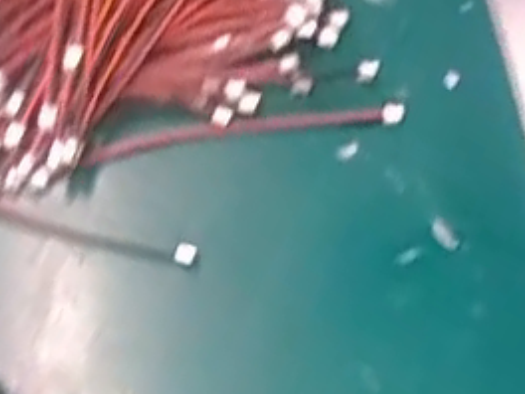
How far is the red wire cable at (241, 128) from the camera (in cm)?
31.8
